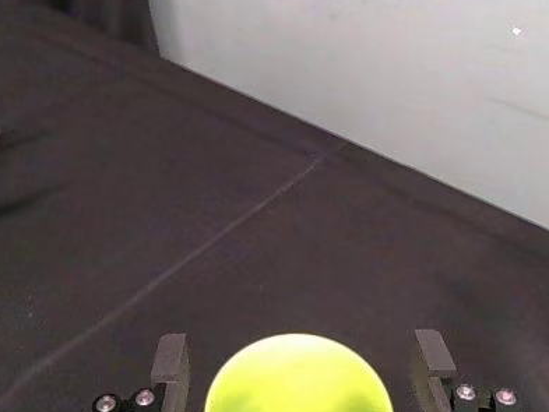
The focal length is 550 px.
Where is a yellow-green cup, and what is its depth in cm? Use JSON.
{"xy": [295, 397], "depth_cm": 23.0}
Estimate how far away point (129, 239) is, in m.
0.40
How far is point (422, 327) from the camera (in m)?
0.34
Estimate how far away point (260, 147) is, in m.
0.50
